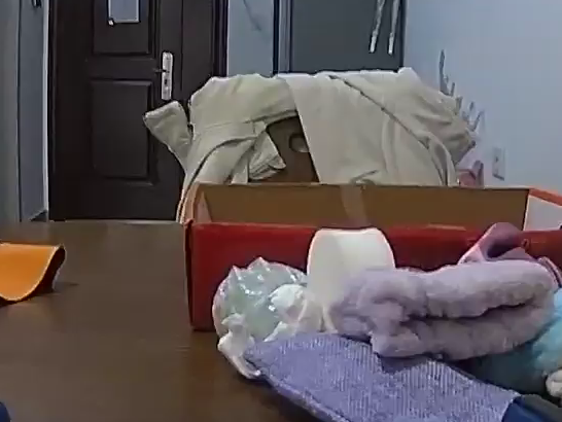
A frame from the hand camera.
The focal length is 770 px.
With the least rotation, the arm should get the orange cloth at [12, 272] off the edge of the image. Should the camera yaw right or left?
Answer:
right
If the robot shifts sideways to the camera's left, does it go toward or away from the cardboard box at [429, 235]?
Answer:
away from
